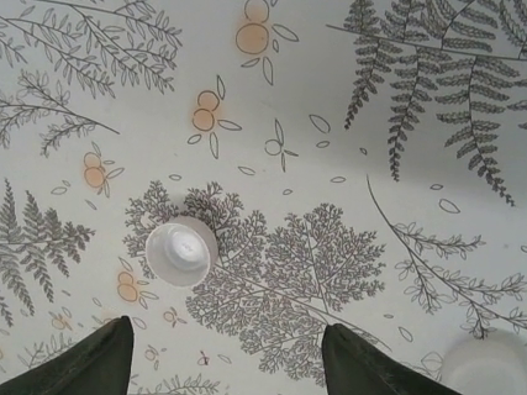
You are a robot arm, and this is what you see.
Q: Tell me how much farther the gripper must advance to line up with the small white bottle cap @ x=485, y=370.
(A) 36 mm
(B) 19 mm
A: B
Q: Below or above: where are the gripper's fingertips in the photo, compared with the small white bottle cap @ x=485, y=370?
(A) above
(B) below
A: A
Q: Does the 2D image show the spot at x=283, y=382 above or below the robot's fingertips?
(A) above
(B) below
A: B
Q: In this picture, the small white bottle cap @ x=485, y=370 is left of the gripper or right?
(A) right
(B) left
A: A
